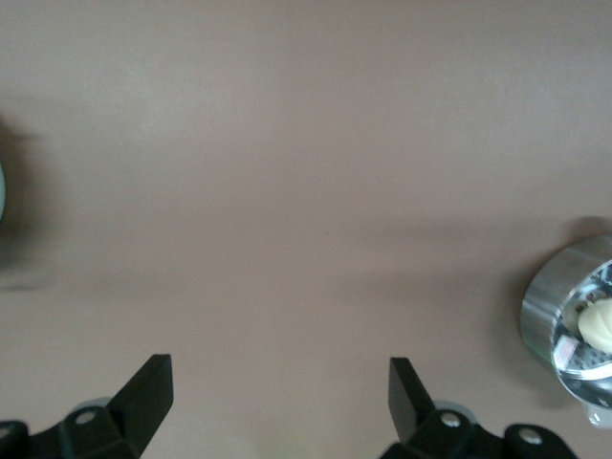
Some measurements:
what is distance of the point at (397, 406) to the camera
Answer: 13.6 cm
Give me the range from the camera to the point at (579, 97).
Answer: 49.3 cm
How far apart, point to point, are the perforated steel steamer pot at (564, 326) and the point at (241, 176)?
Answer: 54.3 cm
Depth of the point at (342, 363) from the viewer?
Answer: 57.9 cm
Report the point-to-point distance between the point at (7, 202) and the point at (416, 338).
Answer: 63.0 cm
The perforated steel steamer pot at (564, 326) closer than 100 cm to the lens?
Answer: Yes
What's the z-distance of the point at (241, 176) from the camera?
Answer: 51.2 cm
